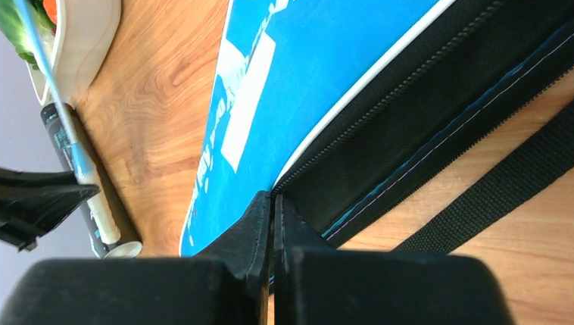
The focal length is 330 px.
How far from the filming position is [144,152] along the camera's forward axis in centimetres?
46.5

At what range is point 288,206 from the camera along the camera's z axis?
0.118 metres

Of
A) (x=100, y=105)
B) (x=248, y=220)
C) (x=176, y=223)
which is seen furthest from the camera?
(x=100, y=105)

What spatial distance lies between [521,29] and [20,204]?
17.52 inches

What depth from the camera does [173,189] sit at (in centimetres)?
41.6

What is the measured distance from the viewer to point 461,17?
0.356ft

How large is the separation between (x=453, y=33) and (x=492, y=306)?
0.335 feet

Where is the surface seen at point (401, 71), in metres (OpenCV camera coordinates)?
(0.041, -0.033, 0.118)

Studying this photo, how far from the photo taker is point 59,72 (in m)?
0.446

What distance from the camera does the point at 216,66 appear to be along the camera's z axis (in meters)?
0.263

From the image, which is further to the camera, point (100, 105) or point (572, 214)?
point (100, 105)

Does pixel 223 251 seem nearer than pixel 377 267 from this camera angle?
No

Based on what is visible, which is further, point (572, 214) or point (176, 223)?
point (176, 223)

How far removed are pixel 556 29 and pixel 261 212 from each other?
0.118 metres

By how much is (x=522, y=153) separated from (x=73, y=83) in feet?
1.959

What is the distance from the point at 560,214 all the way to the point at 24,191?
17.86 inches

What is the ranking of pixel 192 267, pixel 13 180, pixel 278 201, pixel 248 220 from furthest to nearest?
pixel 13 180, pixel 278 201, pixel 248 220, pixel 192 267

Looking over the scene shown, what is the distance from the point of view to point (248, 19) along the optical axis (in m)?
0.222

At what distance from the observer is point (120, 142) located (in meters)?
0.530

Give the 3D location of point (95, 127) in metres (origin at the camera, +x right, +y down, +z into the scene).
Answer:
(-0.381, -0.069, 0.624)

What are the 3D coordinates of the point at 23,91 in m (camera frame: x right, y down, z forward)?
(-0.625, -0.169, 0.732)

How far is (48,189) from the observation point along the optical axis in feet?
1.181

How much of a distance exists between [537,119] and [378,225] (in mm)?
100
